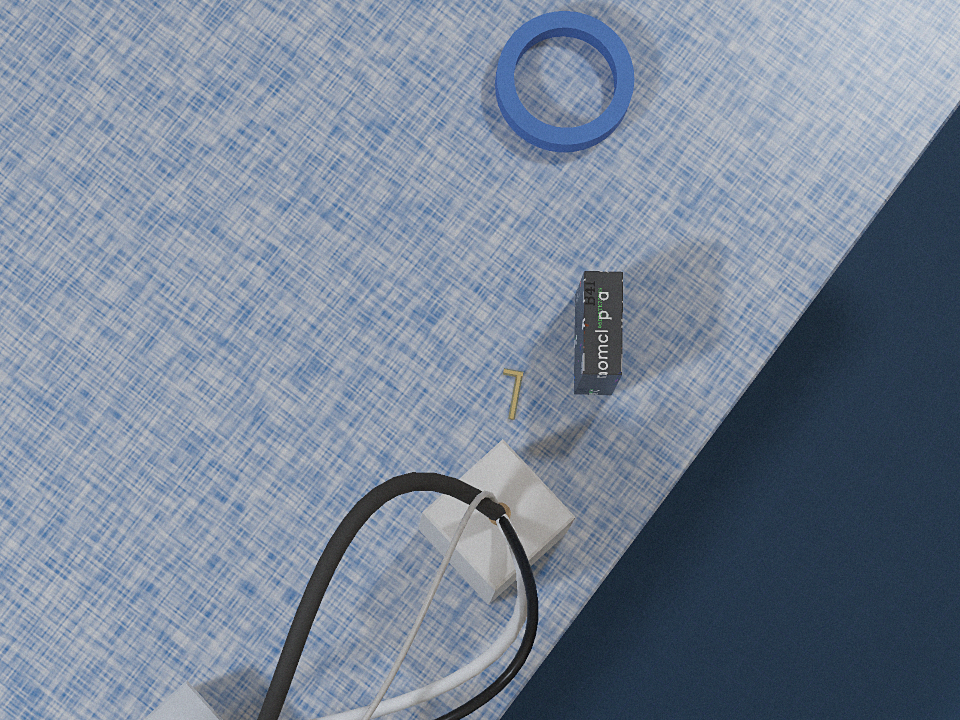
The distance separating the hex key at pixel (x=515, y=390) and the point at (x=111, y=505) is roughly one foot.
The camera is separated from the box at pixel (x=598, y=333) by eight feet.
Seen from the camera, of the point at (x=695, y=506) and the hex key at pixel (x=515, y=390) the further one is the point at (x=695, y=506).
Along the camera's viewing axis, the point at (x=498, y=536) is eight feet out.
In camera coordinates, the point at (x=111, y=505) has a depth of eight feet.
From the lens, the point at (x=470, y=549) is about eight feet away.
